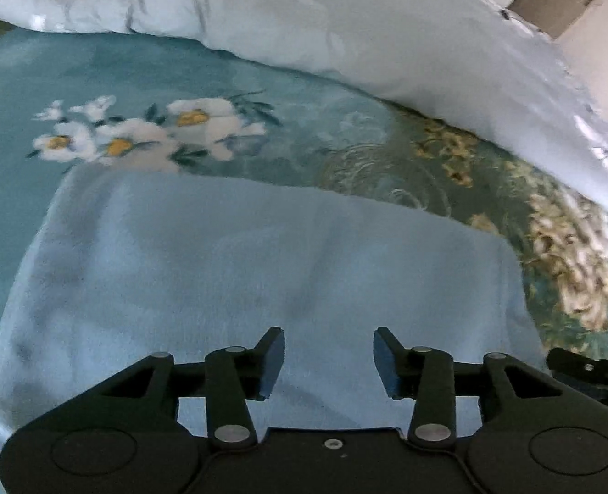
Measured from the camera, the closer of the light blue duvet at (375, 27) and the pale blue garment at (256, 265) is the pale blue garment.
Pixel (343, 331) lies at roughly seven inches from the camera.
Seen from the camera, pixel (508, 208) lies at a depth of fifteen inches.
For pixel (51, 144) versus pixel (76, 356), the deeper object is pixel (51, 144).
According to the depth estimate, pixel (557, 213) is seventeen inches from the camera.
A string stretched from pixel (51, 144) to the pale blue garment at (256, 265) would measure nine inches.
